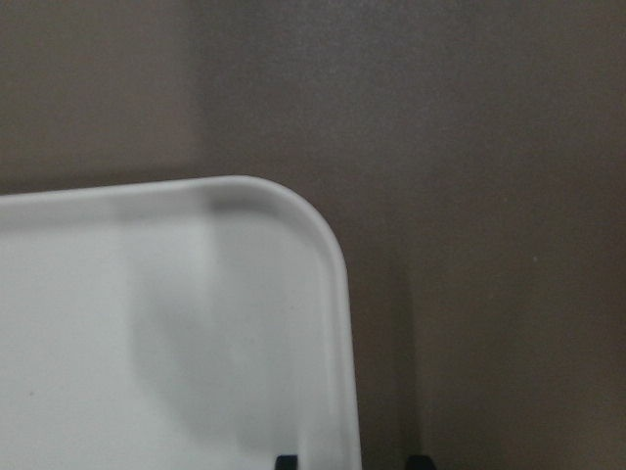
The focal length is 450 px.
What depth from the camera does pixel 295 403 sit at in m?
0.15

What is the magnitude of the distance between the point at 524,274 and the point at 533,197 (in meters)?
0.03

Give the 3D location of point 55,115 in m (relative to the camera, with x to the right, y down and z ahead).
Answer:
(-0.090, -0.041, 0.157)

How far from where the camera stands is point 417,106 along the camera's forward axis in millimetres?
147

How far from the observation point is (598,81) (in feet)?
0.47

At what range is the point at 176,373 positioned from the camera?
155 millimetres

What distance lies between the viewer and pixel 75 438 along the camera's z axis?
15.6 cm

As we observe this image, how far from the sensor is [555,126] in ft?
0.47

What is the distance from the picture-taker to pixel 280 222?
0.15m

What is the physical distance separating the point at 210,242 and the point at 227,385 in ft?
0.16

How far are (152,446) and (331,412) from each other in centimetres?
6.3

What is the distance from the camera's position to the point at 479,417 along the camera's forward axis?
15.1 centimetres

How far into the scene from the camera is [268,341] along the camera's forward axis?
15.4 centimetres

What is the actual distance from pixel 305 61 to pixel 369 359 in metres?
0.10

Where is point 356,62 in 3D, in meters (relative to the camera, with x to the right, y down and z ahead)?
(0.014, -0.056, 0.148)

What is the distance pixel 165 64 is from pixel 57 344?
0.339 feet

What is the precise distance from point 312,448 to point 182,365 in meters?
0.05

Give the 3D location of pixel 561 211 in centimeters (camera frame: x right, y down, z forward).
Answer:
(8.0, -0.7, 14.5)
